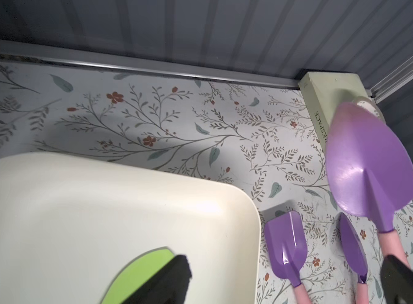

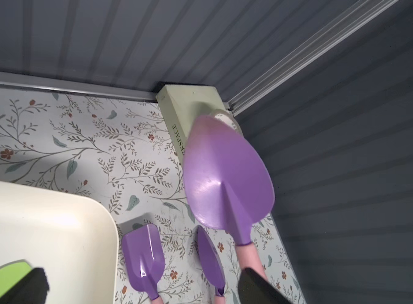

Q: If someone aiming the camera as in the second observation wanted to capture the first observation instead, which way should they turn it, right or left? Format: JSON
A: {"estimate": "left"}
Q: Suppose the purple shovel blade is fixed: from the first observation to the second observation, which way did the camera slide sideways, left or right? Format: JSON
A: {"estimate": "right"}
